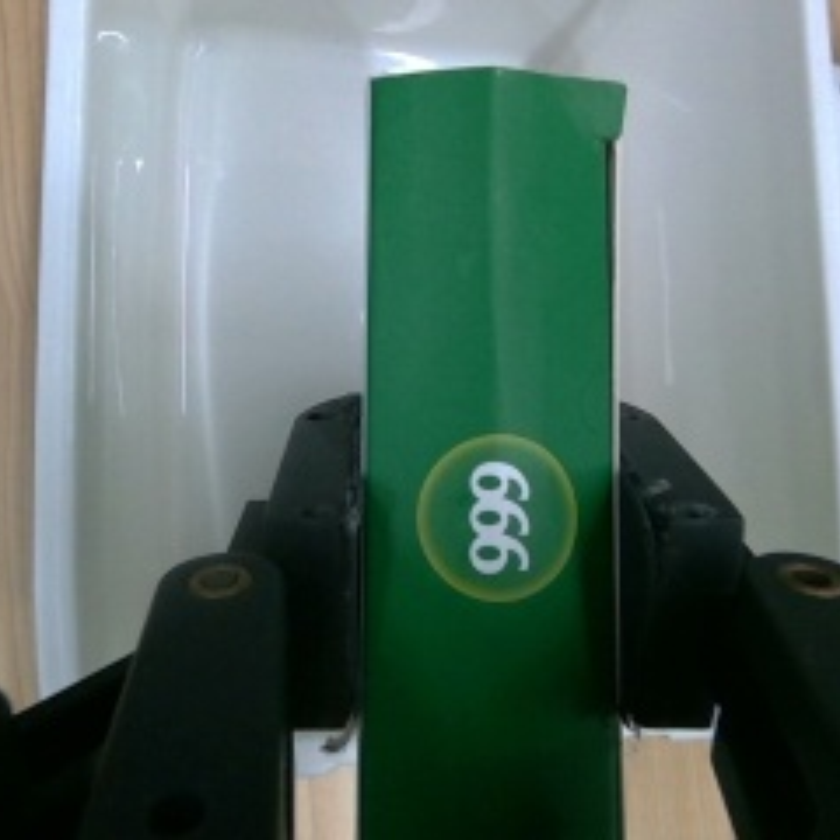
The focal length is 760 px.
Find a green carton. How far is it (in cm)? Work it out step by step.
Pixel: (488, 761)
Edge pixels: (369, 455), (610, 455)
Span in the image = 610 - 369 = 241 px
True span: about 2.7 cm
Distance from the camera = focal length * true span / span in the image = 760 * 2.7 / 241 = 8.5 cm
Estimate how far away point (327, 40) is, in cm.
28.6
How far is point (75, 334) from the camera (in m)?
0.149
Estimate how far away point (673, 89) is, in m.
0.249
